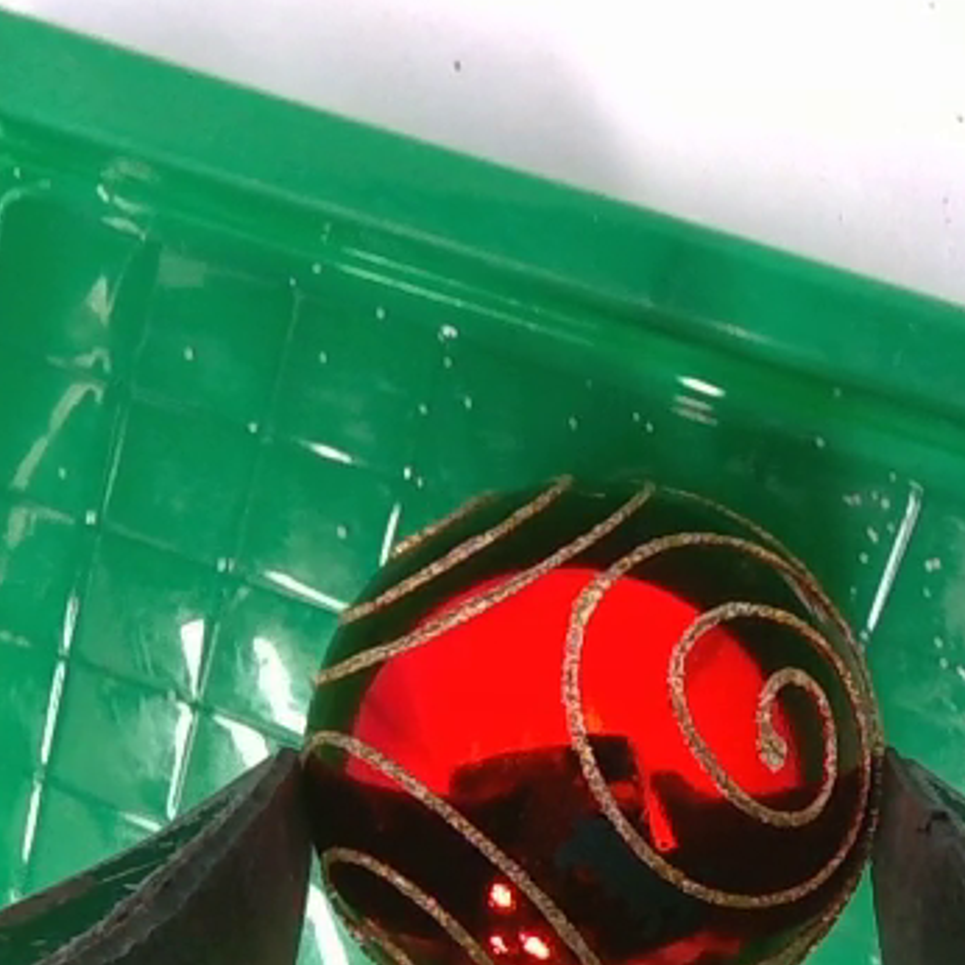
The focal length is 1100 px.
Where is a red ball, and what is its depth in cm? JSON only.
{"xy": [592, 743], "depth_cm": 11.8}
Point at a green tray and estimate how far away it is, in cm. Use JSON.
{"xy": [115, 338], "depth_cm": 18.8}
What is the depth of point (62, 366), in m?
0.190
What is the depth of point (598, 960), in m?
0.122
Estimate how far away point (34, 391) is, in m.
0.192
